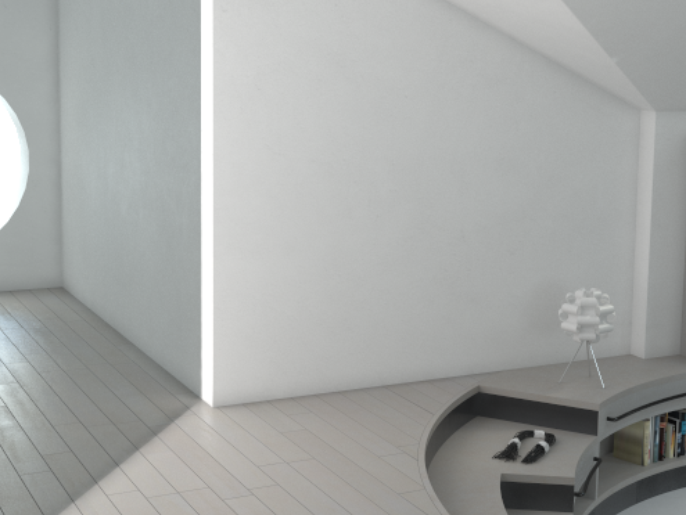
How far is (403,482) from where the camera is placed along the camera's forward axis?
17.0 ft

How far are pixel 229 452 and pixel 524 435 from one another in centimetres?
158

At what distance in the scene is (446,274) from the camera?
669cm

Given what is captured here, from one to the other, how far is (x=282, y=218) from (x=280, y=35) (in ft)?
2.98

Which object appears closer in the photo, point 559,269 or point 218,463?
point 218,463

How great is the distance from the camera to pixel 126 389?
258 inches

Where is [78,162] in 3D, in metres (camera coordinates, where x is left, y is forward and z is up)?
(1.79, 8.59, 0.65)

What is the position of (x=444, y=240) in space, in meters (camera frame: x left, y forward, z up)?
(-0.55, 6.65, 0.09)

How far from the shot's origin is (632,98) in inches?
271

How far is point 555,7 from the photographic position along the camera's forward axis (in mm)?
5700

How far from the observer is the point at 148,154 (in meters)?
7.02

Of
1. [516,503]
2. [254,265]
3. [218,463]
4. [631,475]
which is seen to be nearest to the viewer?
[218,463]

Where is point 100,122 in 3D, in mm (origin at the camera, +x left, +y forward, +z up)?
(1527, 7974, 860)

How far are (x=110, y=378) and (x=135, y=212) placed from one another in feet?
3.54

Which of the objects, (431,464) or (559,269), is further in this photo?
(559,269)

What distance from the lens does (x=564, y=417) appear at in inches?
252

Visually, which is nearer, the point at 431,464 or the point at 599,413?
the point at 431,464

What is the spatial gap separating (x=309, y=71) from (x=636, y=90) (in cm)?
185

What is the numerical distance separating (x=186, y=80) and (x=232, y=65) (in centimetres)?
42

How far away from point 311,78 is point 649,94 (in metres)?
1.94

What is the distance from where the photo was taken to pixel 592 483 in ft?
20.9

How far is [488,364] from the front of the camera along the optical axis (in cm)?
690

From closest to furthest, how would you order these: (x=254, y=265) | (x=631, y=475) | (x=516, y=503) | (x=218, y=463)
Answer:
(x=218, y=463) < (x=516, y=503) < (x=254, y=265) < (x=631, y=475)
